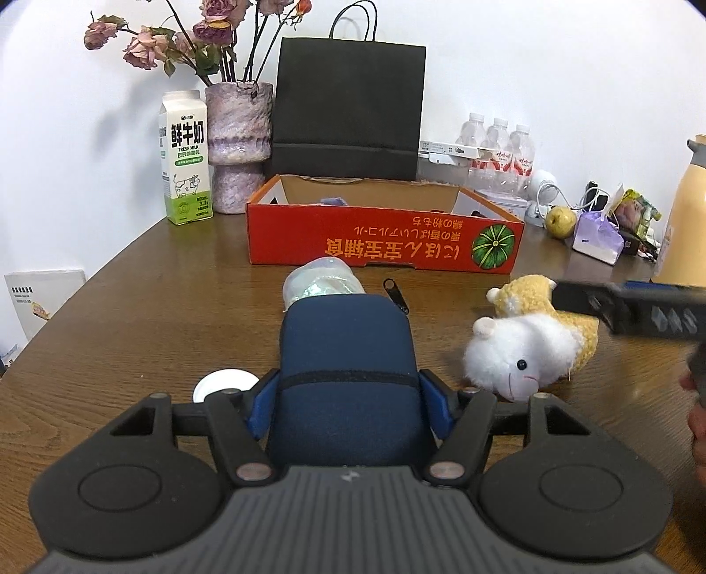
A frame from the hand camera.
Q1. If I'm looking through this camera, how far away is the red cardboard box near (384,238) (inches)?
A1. 14.3

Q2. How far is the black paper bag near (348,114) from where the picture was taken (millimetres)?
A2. 507

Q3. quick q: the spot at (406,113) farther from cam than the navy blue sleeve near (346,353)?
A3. yes

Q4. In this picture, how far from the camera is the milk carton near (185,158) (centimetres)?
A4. 46.5

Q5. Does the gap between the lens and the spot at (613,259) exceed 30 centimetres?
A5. yes

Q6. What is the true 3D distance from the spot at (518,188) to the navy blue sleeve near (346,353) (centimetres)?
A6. 69.7

